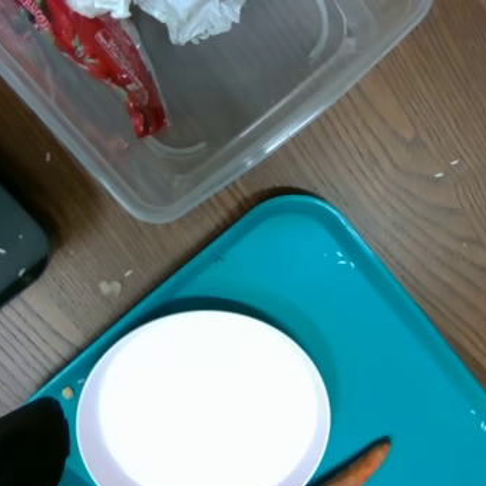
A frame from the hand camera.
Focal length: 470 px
Hey, is the red wrapper at (93, 40) off to the left of your fingertips?
a: Yes b: No

a

Would advancing the gripper 0.5 m along its pointing direction leave the fingertips short of the point level with the red wrapper at (93, 40)?
a: Yes b: No

b

